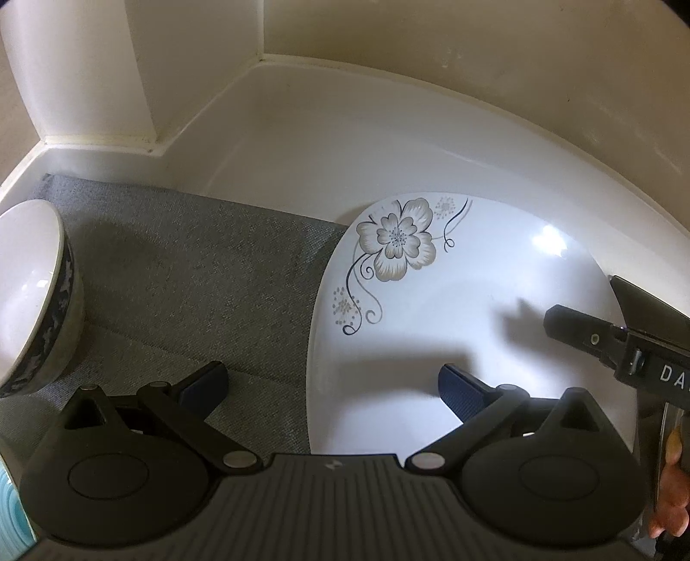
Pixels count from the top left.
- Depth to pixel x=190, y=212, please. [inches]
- It's about 8.2 in away.
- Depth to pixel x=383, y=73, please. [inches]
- The depth is 9.9 in.
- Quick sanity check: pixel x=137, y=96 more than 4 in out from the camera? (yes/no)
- yes
